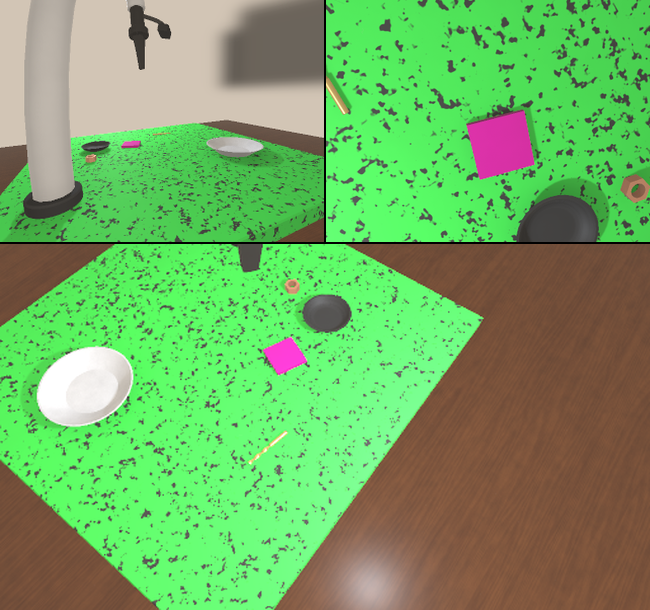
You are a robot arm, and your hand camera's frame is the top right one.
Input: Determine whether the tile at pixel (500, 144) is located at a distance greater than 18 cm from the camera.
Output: yes
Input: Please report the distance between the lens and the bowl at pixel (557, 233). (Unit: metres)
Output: approx. 0.43 m
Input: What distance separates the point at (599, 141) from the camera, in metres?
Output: approx. 0.42 m
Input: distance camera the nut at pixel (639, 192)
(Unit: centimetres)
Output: approx. 44 cm
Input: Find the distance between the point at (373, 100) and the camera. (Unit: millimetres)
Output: approx. 370 mm
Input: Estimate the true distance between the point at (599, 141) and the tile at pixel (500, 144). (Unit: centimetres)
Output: approx. 11 cm
